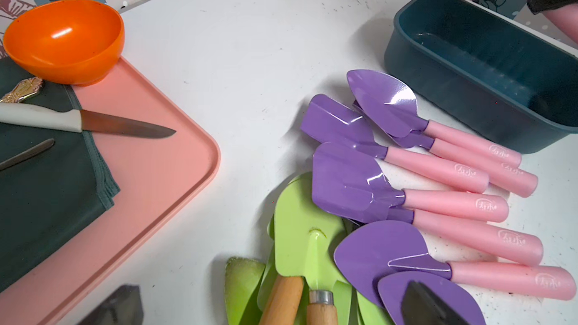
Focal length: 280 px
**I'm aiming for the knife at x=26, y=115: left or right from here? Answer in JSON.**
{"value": "left"}

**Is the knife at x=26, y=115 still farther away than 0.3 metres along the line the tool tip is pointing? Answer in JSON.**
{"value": false}

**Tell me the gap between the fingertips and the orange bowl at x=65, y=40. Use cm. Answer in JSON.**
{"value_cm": 37.4}

